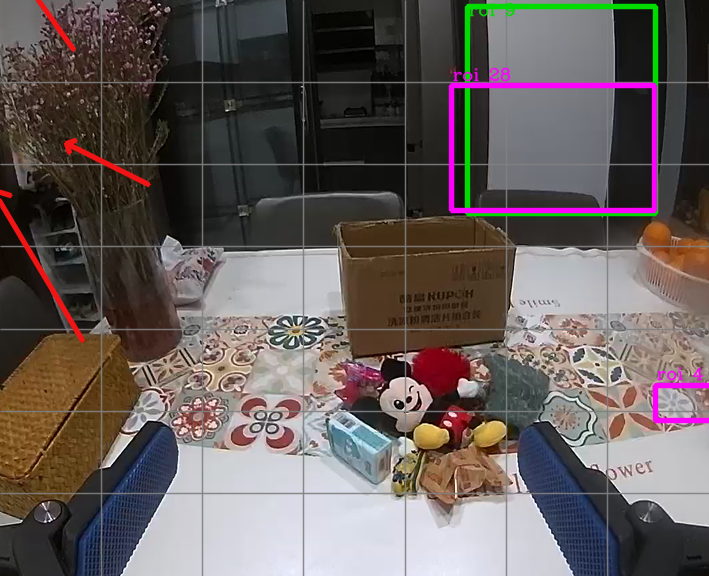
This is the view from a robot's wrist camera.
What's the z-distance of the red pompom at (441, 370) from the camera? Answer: About 47.5 centimetres from the camera.
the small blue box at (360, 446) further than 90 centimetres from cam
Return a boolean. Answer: false
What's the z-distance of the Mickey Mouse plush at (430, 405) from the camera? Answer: Around 43.9 centimetres.
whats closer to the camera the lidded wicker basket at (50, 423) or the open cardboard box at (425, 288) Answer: It looks like the lidded wicker basket is nearer.
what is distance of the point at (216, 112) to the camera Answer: That's 171.1 centimetres.
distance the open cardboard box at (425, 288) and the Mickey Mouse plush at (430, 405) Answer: Around 16.5 centimetres.
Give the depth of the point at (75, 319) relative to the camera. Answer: Approximately 188.3 centimetres.
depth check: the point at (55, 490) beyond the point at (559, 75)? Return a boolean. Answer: false
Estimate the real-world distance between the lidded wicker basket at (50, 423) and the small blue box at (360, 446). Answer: About 33.8 centimetres.
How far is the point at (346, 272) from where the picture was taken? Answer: The depth is 52.8 centimetres.
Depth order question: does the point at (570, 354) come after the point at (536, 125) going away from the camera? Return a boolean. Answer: false
